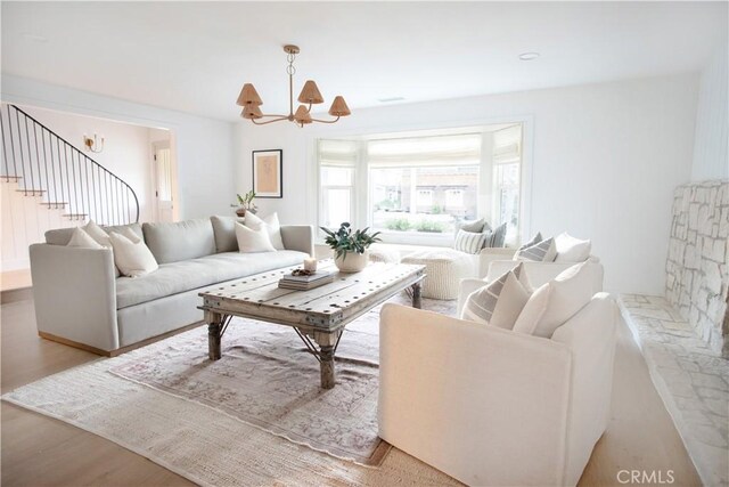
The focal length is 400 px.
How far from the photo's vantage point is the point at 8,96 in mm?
4047

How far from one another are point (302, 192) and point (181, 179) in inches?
70.6

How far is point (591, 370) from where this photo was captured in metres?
1.51

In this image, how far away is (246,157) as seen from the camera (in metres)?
6.72

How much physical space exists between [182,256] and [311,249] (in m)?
1.53

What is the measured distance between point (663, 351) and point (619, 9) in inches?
90.3

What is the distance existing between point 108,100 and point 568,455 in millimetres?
5828

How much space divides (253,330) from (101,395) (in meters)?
1.20

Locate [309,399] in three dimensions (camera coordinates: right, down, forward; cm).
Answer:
(-31, 87, 222)

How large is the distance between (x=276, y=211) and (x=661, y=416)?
18.2 ft

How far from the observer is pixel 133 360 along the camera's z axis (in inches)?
107

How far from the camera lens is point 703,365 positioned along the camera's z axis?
250 centimetres

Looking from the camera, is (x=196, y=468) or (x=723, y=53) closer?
(x=196, y=468)

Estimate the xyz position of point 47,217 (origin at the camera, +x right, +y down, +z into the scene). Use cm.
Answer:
(-479, -40, 600)

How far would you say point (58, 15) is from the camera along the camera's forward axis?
9.02 feet

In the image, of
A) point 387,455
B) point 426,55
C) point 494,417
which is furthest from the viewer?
point 426,55

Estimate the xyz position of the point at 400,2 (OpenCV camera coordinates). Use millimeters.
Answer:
(227, -1521, 2516)

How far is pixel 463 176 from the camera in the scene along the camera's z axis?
19.7ft

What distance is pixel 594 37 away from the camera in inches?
119

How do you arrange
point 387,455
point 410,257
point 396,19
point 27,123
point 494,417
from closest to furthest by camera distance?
1. point 494,417
2. point 387,455
3. point 396,19
4. point 410,257
5. point 27,123

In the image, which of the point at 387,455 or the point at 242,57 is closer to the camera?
the point at 387,455

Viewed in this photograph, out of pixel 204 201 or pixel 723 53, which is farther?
pixel 204 201

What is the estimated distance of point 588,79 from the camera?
413 centimetres
